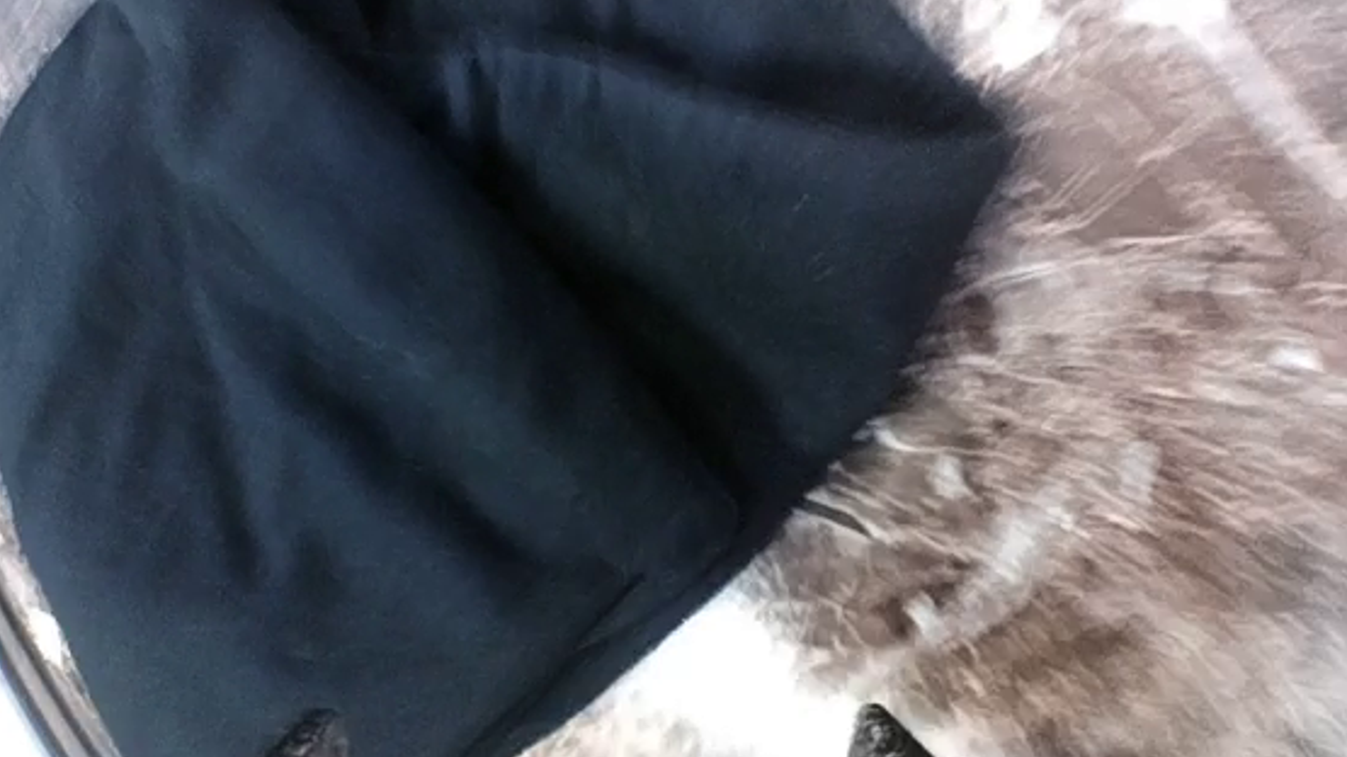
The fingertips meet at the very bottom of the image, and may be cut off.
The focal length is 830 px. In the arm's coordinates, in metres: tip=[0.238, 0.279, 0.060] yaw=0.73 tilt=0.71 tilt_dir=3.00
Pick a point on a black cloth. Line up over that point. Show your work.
Black cloth: at (472, 214)
Where the gripper would land: (738, 645)
Error right in the image ≈ -0.039 m
Error up in the image ≈ 0.075 m
Image right, in the arm's axes = (cos(yaw), sin(yaw)) = (cos(0.73), sin(0.73)) = (0.745, 0.667)
Image up, in the arm's axes = (-sin(yaw), cos(yaw)) = (-0.667, 0.745)
Move = error right × image right + error up × image up = -0.039 × (0.745, 0.667) + 0.075 × (-0.667, 0.745) = (-0.079, 0.030) m
Target = tip + move = (0.238, 0.279) + (-0.079, 0.030) = (0.159, 0.309) m
Length of the move = √((-0.079)² + 0.030²) = 0.085 m
Lined up before moving (within 0.02 m)? 0.085 ≥ 0.02, so no
